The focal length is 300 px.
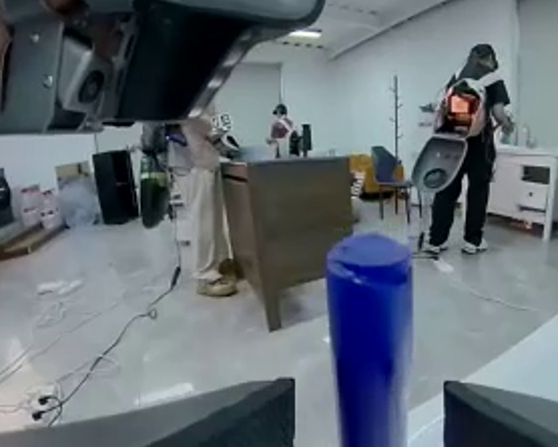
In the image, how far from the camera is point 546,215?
1.86 metres

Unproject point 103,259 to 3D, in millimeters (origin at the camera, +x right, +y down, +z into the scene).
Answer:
(-1657, 318, 2820)

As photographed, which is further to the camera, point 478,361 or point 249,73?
point 249,73

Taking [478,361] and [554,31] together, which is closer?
[478,361]

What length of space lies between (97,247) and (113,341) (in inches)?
84.70

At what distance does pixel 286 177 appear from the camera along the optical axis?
4.041 ft

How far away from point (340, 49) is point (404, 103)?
76.54 inches

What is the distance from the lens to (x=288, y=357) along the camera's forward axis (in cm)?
116.9

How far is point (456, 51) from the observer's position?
114.83 inches

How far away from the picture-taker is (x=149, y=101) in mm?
167

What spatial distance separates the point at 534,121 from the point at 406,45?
2.21m

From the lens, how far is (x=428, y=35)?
10.698 ft

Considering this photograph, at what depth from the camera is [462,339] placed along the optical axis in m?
1.06

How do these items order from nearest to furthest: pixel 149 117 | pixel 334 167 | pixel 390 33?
pixel 149 117, pixel 334 167, pixel 390 33

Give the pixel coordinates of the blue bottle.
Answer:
(372,339)

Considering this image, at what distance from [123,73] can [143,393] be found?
1.25m

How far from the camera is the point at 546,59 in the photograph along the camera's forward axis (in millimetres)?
1990

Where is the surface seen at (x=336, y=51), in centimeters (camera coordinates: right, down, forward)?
(89.5, -316.1, 509.2)
